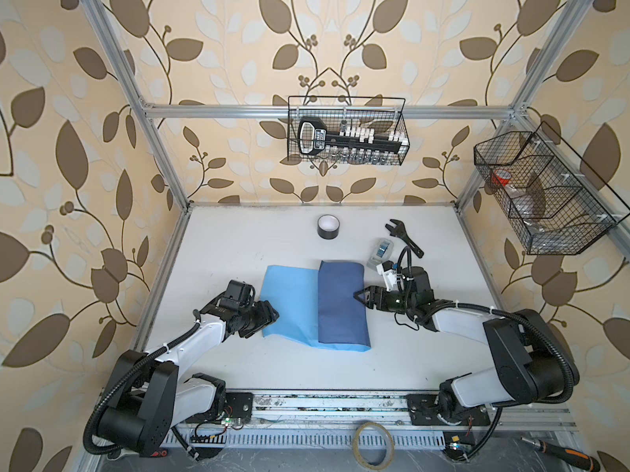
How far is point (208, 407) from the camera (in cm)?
63.1
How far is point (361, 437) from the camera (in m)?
0.719
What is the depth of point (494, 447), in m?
0.701
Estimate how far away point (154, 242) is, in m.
1.030
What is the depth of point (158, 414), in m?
0.413
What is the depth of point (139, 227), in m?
0.960
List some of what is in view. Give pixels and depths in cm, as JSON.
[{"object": "socket set holder", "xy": [348, 144], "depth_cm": 87.2}, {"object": "white tape dispenser", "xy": [382, 249], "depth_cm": 102.1}, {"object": "black tape roll", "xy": [328, 225], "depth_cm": 114.6}, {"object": "clear tape ring", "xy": [389, 440], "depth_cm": 67.9}, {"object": "red object in basket", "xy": [500, 177], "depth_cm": 81.4}, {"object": "aluminium base rail", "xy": [272, 411], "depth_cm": 76.4}]
